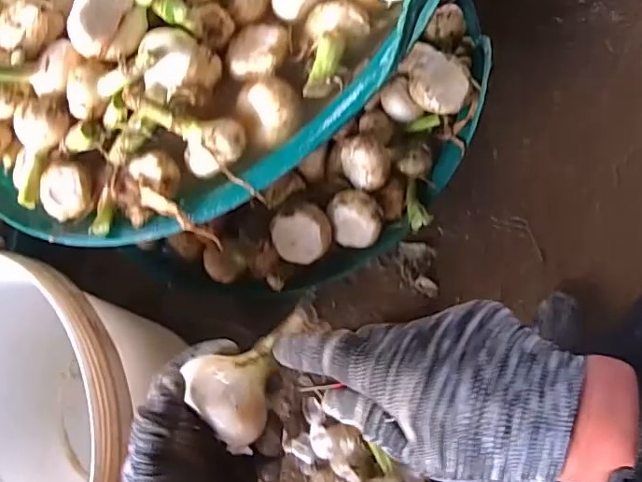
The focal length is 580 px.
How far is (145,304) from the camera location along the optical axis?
87.7cm

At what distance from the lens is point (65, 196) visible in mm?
434

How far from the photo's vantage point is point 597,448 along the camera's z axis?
23.4cm

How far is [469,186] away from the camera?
0.761m

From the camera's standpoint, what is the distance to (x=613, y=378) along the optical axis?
0.807 feet
